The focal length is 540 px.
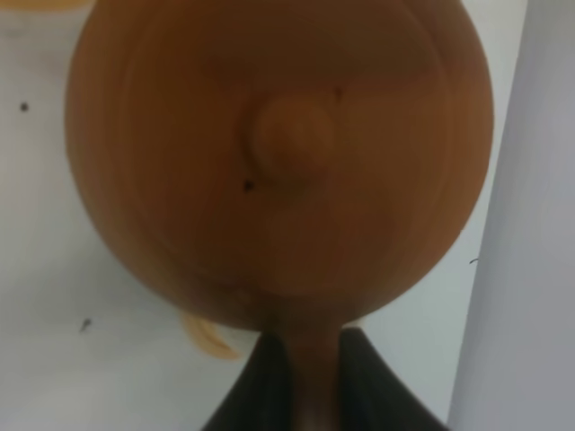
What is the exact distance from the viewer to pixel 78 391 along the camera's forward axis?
18.5 centimetres

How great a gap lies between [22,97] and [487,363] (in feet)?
1.28

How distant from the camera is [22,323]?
16.5cm

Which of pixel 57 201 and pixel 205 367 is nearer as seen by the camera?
pixel 57 201

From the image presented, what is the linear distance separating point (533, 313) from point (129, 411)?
1.000 ft

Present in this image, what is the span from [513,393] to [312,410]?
37.3 centimetres

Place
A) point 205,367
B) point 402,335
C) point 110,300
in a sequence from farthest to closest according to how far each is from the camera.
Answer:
point 402,335, point 205,367, point 110,300

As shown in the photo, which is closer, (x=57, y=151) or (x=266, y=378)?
(x=266, y=378)

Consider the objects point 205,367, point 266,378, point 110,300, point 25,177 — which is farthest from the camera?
point 205,367

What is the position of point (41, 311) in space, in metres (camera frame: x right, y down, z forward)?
(-0.075, 0.028, 0.168)

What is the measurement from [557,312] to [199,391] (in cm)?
27.5

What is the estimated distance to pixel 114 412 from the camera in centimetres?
19.8

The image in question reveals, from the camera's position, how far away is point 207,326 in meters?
0.22

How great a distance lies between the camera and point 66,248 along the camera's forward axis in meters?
0.17

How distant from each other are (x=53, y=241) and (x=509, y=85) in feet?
1.01

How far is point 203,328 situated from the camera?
216 millimetres

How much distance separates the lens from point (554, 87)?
0.37 m

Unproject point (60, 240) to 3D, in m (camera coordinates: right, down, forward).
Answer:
(-0.069, 0.007, 0.167)

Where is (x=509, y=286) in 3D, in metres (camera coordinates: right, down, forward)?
(0.166, 0.050, 0.405)

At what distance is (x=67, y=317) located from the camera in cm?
17.5

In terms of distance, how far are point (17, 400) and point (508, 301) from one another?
34.4 cm

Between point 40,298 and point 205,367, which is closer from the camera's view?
point 40,298

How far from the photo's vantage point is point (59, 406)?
0.18 meters
